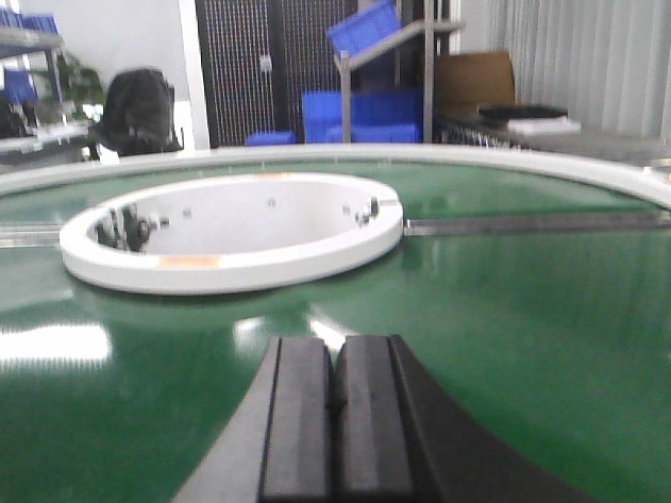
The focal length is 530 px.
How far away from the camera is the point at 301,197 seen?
4.052 feet

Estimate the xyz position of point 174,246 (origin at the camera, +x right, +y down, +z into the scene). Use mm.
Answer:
(-352, -12, 1151)

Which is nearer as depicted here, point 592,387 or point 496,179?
point 592,387

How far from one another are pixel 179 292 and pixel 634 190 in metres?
0.920

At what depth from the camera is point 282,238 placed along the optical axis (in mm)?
1272

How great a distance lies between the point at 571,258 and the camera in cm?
74.8

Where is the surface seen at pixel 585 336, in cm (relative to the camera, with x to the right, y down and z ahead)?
(24.8, 8.4, 53.0)

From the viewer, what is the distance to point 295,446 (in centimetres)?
8.8

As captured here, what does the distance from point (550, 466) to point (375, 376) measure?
0.316m

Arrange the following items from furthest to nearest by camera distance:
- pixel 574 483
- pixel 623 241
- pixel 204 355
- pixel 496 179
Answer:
1. pixel 496 179
2. pixel 623 241
3. pixel 204 355
4. pixel 574 483

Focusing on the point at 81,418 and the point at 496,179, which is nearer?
the point at 81,418

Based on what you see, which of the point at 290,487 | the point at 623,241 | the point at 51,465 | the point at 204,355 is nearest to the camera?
the point at 290,487

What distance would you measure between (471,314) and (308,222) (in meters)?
0.702

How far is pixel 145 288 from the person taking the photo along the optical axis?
0.672 m

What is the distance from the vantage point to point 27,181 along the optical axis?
141.0 cm

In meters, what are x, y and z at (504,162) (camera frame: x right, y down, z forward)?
(0.465, -0.246, 1.447)

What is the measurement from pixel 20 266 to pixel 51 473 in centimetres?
53.6

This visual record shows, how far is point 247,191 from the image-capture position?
1.243m

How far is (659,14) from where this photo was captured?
2163 mm

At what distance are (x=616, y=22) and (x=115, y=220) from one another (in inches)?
98.88

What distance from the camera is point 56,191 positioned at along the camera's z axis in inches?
54.88

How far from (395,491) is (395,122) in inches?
128.69

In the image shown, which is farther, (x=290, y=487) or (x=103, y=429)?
(x=103, y=429)
